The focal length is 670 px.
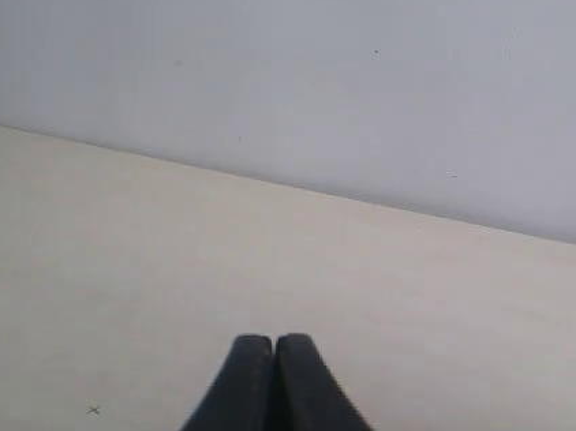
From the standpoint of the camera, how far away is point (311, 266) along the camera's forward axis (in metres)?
0.630

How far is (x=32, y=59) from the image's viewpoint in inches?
33.97

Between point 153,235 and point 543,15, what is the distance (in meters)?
0.419

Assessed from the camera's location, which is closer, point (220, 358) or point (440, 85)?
point (220, 358)

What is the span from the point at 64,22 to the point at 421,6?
437 mm

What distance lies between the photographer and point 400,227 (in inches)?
27.64

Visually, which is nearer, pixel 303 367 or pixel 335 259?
pixel 303 367

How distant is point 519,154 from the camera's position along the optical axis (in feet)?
2.191

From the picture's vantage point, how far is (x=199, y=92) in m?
0.783

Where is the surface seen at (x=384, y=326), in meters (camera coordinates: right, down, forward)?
(0.078, 0.091, 0.555)

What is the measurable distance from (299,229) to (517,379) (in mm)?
267

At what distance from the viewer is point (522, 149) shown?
0.664 m

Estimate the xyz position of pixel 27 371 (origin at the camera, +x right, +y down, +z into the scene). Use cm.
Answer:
(-19.1, 11.5, 49.5)

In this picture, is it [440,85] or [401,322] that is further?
[440,85]

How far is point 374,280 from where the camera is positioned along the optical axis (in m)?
0.615

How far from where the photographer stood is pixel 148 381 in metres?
0.490

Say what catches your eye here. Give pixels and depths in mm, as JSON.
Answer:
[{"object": "wall", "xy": [381, 33], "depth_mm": 663}]

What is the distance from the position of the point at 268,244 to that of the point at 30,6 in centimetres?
44.4
